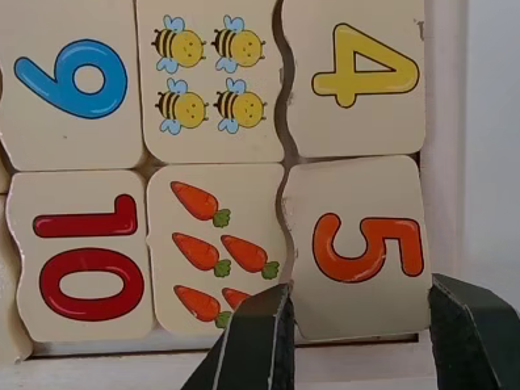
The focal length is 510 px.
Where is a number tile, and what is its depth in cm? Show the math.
Pixel: (353, 210)
Endpoints: (348, 160), (366, 337)
Apparent size = sqrt((366 - 348)^2 + (337 - 160)^2) = 178 px
Actual size ≈ 3.5 cm
Distance from the camera = focal length * actual size / apparent size = 510 * 3.5 / 178 = 10.0 cm
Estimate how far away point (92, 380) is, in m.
0.112
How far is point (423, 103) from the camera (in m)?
0.101
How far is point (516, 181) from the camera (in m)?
0.107
